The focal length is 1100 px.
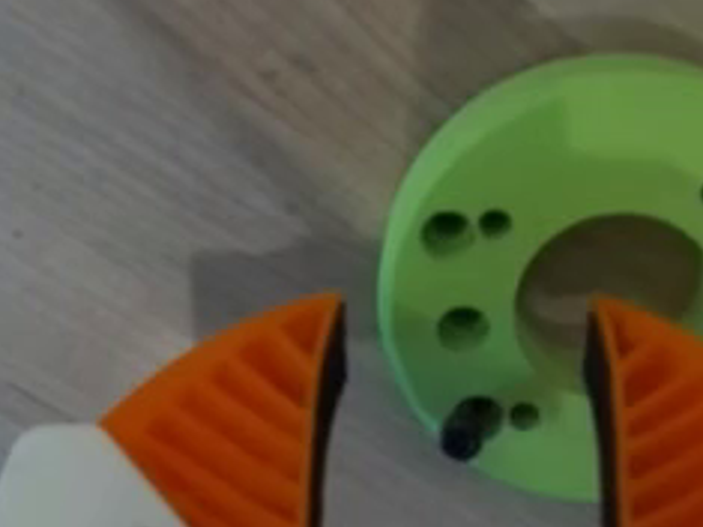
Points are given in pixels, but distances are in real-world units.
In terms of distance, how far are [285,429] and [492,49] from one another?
0.263 ft

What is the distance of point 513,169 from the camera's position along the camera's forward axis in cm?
18.7

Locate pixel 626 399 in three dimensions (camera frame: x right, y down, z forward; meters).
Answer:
(0.044, 0.022, 0.170)

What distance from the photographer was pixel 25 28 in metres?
0.205

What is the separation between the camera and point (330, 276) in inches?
8.64

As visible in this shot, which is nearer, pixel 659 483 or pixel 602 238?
pixel 659 483

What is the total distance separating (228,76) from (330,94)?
19mm

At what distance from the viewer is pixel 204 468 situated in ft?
0.537

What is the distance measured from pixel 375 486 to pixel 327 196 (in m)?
0.067

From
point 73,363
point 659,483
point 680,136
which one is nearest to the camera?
point 659,483

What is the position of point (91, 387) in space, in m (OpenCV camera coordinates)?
(-0.054, 0.026, 0.234)

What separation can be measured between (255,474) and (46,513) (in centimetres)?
3.0

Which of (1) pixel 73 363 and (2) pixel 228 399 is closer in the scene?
(2) pixel 228 399

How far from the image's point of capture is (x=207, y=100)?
20.7cm

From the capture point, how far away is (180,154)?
21.2cm

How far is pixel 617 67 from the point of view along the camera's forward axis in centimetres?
18.6

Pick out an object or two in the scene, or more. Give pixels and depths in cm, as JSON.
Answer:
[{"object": "lime-green disc", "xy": [629, 276], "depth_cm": 21.9}, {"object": "small dark screw", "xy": [471, 429], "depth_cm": 21.2}]

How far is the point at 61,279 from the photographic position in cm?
22.5
